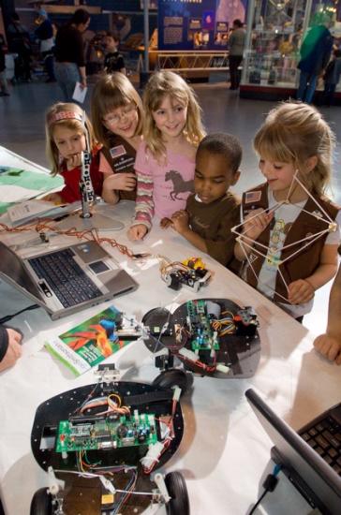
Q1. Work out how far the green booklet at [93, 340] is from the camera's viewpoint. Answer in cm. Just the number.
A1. 107

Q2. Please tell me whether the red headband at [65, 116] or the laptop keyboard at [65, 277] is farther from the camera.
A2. red headband

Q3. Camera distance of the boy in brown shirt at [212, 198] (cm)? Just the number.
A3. 140

